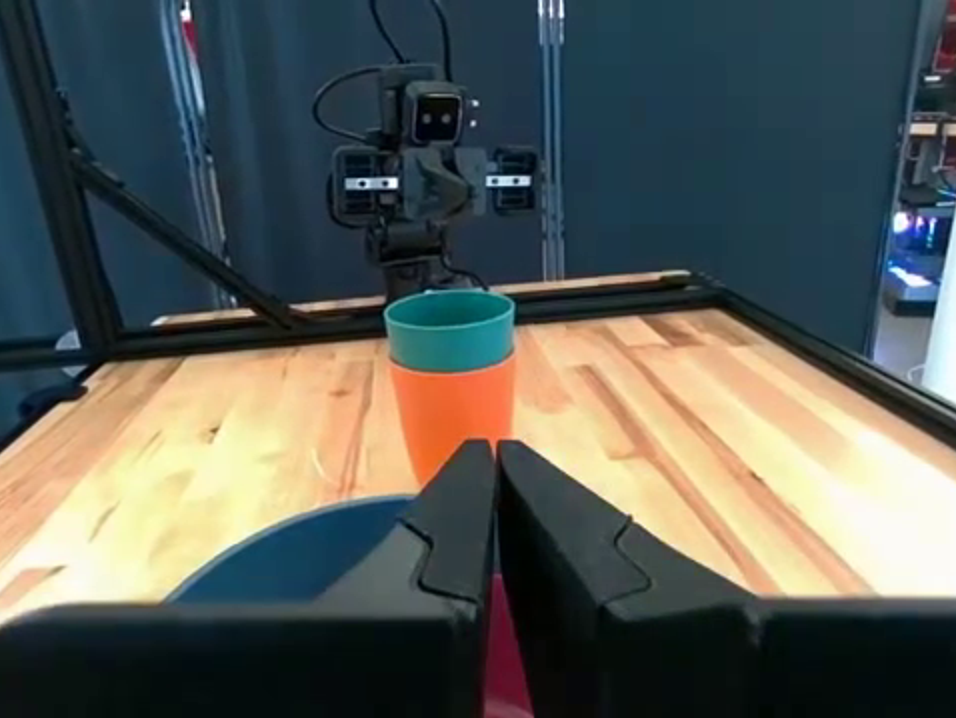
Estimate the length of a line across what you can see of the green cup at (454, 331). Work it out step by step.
Real size ≈ 7.3 cm
Endpoints: (387, 331), (513, 331)
Size in the image = 513 - 387 = 126 px
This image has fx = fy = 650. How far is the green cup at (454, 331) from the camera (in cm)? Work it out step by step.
Depth = focal length × real size / size in the image = 650 × 7.3 / 126 = 37.7 cm
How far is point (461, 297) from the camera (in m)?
0.424
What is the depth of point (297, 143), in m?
1.519
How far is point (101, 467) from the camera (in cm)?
51.5
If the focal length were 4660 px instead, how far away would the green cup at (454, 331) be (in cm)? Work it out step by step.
Depth = focal length × real size / size in the image = 4660 × 7.3 / 126 = 270.0 cm
